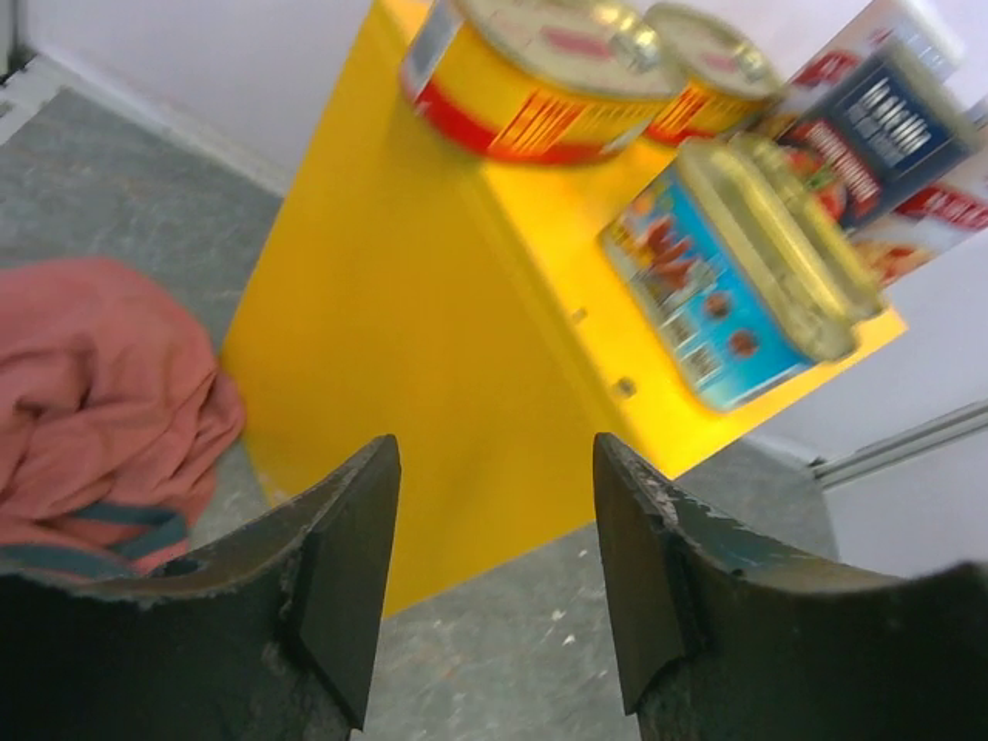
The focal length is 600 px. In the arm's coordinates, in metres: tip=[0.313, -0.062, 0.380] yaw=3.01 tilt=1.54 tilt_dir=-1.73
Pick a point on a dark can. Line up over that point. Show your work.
Dark can: pixel (886, 131)
Spot straight below the gripper: (192, 682)
Error right in the picture ~ 0.176 m
Error up in the picture ~ 0.189 m
Picture right, in the arm's axes = (cos(yaw), sin(yaw)) = (cos(3.01), sin(3.01)) = (-0.991, 0.131)
Picture up, in the arm's axes = (-sin(yaw), cos(yaw)) = (-0.131, -0.991)
Move = error right * picture right + error up * picture up = 0.176 * (-0.991, 0.131) + 0.189 * (-0.131, -0.991) = (-0.199, -0.164) m
New position = tip + move = (0.313, -0.062) + (-0.199, -0.164) = (0.114, -0.226) m
Length of the move = sqrt((-0.199)**2 + (-0.164)**2) = 0.258 m
Lined up before the move (within 0.02 m)? 0.258 >= 0.02, so no
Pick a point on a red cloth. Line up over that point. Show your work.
Red cloth: pixel (121, 412)
Spot straight below the gripper: (192, 682)
Error right in the picture ~ -0.095 m
Error up in the picture ~ 0.131 m
Picture right, in the arm's axes = (cos(yaw), sin(yaw)) = (cos(3.01), sin(3.01)) = (-0.991, 0.131)
Picture up, in the arm's axes = (-sin(yaw), cos(yaw)) = (-0.131, -0.991)
Move = error right * picture right + error up * picture up = -0.095 * (-0.991, 0.131) + 0.131 * (-0.131, -0.991) = (0.077, -0.142) m
New position = tip + move = (0.313, -0.062) + (0.077, -0.142) = (0.390, -0.204) m
Length of the move = sqrt(0.077**2 + (-0.142)**2) = 0.162 m
Lined up before the move (within 0.02 m)? 0.162 >= 0.02, so no
